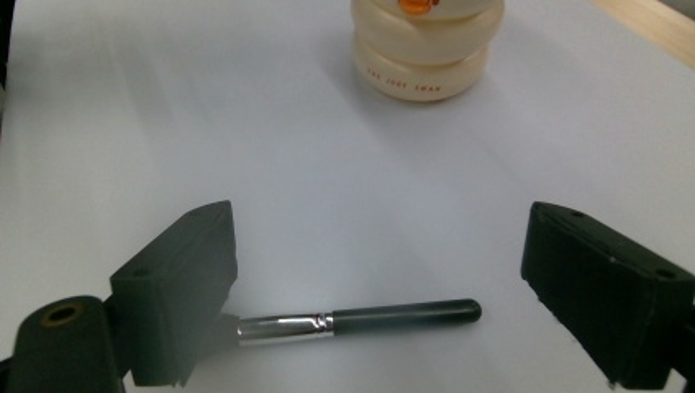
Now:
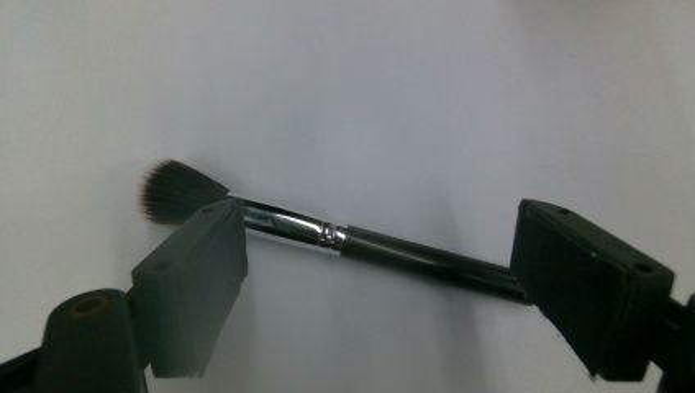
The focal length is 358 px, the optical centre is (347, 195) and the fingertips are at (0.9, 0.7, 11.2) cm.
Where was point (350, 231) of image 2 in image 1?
[335, 314]
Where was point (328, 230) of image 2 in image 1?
[320, 318]
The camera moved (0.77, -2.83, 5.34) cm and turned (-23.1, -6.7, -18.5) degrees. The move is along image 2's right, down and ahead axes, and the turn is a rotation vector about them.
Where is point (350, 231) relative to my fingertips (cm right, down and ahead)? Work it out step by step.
In image 1: (335, 314)
Lens distortion: small
With the camera's turn undone = (335, 314) rotated by (23.1, 6.7, 18.5) degrees = (364, 165)
Parallax in y = 165 − 231 = -66 px
Pixels from centre = 165 − 195 = -30 px
Depth = (focal length × move down − pixels from centre × move ahead) ÷ parallax = (358 × (-2.83) − (-30) × 5.34) ÷ (-66) = (-1013.14 − (-160.2)) ÷ (-66) = -852.94 ÷ (-66) = 12.9 cm
Right of the camera = (x − centre x) × depth ÷ focal length = (350 − 347) × 12.9 ÷ 358 = 0.1 cm
Down from the camera = (y − centre y) × depth ÷ focal length = (231 − 195) × 12.9 ÷ 358 = 1.3 cm
From the fingertips = (right, down, depth) − fingertips = (0.1, 1.3, 12.9) − (0.9, 0.7, 11.2) = (-0.8, 0.6, 1.7) cm
Would closing now pinch that exact spot? maybe
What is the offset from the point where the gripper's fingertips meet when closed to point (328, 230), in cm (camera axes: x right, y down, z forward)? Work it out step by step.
In image 1: (320, 318)
Lens distortion: small
With the camera's turn undone = (320, 318) rotated by (23.1, 6.7, 18.5) degrees = (349, 164)
Parallax in y = 164 − 230 = -66 px
Pixels from centre = 164 − 195 = -31 px
Depth = (focal length × move down − pixels from centre × move ahead) ÷ parallax = (358 × (-2.83) − (-31) × 5.34) ÷ (-66) = (-1013.14 − (-165.54)) ÷ (-66) = -847.6 ÷ (-66) = 12.8 cm
Right of the camera = (x − centre x) × depth ÷ focal length = (328 − 347) × 12.8 ÷ 358 = -0.7 cm
Down from the camera = (y − centre y) × depth ÷ focal length = (230 − 195) × 12.8 ÷ 358 = 1.3 cm
From the fingertips = (right, down, depth) − fingertips = (-0.7, 1.3, 12.8) − (0.9, 0.7, 11.2) = (-1.6, 0.6, 1.6) cm
Would closing now pinch that exact spot? maybe
